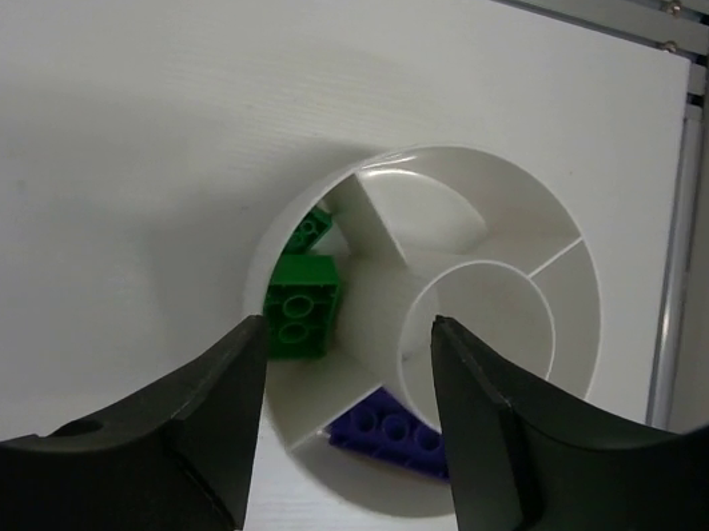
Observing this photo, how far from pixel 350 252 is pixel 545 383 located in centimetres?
16.3

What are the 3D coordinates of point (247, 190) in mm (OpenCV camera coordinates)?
(-54, -39, 267)

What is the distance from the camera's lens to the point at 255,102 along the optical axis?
0.27 meters

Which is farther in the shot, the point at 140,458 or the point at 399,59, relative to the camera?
the point at 399,59

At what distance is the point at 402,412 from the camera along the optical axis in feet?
0.80

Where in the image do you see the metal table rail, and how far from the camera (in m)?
[669, 18], 0.353 m

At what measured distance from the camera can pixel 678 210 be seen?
0.37m

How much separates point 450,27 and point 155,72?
162mm

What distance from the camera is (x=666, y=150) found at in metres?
0.35

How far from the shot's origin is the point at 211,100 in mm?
259

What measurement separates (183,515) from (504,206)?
206 mm

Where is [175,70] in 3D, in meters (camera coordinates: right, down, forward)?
(-0.087, -0.095, 0.253)

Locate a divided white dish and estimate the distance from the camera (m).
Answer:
[482,164], 0.218 m

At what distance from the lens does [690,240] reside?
38.3 cm

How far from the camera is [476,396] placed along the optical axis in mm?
96

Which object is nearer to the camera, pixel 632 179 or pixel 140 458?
pixel 140 458

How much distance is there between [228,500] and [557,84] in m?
0.30

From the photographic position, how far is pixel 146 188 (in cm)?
25.3
